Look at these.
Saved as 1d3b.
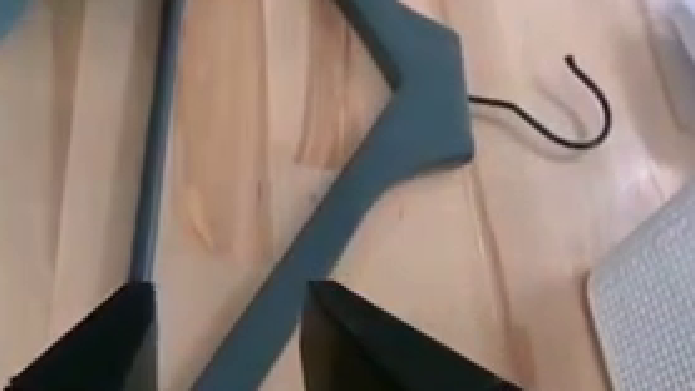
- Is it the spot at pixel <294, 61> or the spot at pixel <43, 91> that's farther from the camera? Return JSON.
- {"estimate": "spot at pixel <294, 61>"}
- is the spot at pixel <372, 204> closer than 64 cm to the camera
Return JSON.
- {"estimate": true}
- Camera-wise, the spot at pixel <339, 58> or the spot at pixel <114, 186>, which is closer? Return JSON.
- {"estimate": "spot at pixel <114, 186>"}
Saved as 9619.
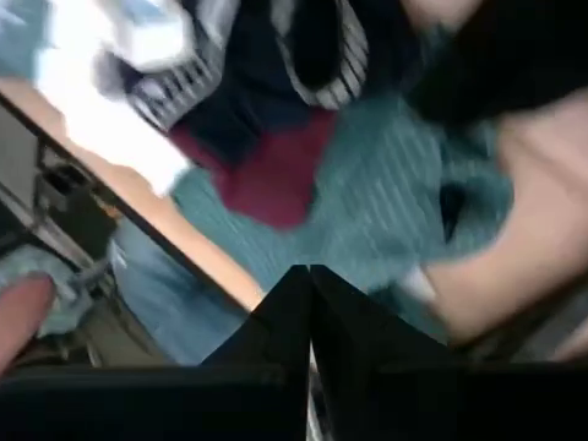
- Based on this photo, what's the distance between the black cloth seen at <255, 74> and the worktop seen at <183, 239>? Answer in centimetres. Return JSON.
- {"estimate_cm": 26.1}
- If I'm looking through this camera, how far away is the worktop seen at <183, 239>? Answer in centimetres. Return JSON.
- {"estimate_cm": 46.3}
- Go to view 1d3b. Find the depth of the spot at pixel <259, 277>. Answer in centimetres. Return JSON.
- {"estimate_cm": 32.7}
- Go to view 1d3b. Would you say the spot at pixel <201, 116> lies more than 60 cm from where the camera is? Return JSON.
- {"estimate": false}
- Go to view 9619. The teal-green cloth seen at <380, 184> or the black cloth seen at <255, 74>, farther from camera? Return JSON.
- {"estimate": "teal-green cloth"}
